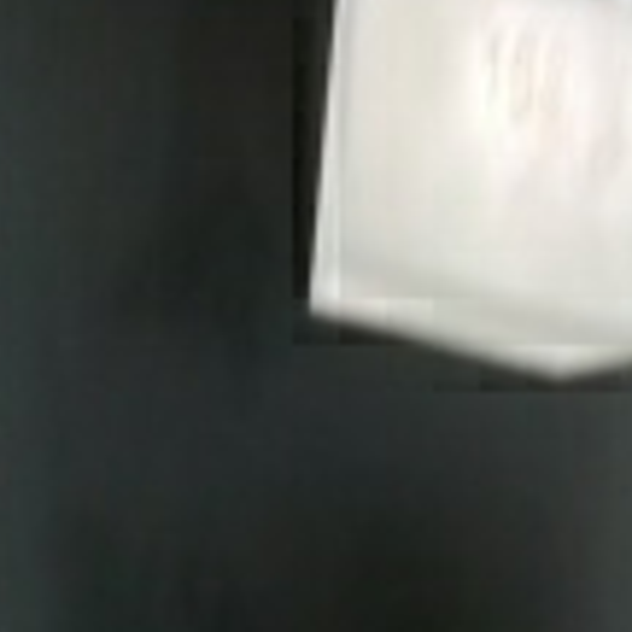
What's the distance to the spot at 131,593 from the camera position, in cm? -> ~13.1cm
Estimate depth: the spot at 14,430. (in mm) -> ~129mm
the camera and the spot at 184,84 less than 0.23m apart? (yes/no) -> Yes
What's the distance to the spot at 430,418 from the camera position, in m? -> ~0.130m
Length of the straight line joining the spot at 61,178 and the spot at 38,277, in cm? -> ~0.8cm
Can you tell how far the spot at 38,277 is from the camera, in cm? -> ~12.6cm
